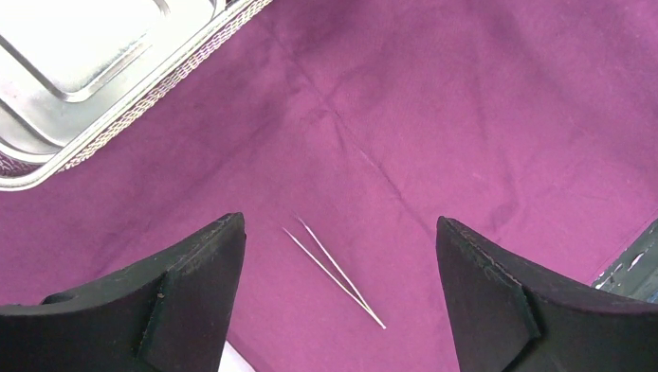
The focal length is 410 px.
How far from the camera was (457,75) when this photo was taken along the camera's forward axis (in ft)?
1.063

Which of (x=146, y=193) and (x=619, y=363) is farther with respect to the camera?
(x=146, y=193)

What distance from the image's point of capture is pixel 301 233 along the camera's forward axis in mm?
314

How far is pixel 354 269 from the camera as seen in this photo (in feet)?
1.065

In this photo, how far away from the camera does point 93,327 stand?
62 mm

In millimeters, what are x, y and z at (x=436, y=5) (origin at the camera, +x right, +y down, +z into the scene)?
(85, -143, 315)

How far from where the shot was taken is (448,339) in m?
0.346

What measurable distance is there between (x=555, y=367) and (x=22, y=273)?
328mm

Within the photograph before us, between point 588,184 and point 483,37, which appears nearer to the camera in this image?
point 483,37

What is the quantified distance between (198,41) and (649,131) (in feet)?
1.296

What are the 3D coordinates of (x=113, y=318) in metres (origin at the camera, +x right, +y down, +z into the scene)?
(-0.035, 0.021, 0.068)

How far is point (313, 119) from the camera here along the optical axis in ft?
1.007

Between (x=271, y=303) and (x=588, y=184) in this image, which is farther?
(x=588, y=184)

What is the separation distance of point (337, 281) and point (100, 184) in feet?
0.604

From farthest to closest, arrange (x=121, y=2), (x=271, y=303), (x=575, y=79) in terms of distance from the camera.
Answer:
(x=575, y=79) → (x=271, y=303) → (x=121, y=2)

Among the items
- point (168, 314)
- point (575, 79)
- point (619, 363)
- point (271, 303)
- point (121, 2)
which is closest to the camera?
point (619, 363)

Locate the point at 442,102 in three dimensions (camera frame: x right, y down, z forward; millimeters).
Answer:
(91, -67, 324)

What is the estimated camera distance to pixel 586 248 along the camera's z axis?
36.3cm

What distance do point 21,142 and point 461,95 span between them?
1.011ft

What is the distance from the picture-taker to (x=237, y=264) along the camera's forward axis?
0.143 m

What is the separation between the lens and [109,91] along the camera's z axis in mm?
278

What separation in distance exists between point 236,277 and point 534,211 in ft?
0.969

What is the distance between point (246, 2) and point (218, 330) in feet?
0.605
